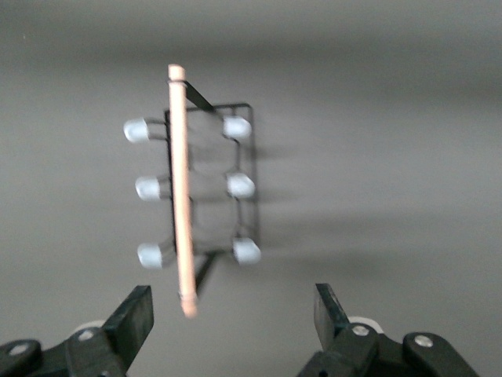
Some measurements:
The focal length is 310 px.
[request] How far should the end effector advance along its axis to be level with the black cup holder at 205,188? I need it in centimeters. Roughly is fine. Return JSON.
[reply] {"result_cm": 32}
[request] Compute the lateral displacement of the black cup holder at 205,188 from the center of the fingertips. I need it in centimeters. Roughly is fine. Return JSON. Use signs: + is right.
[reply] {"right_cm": -6}
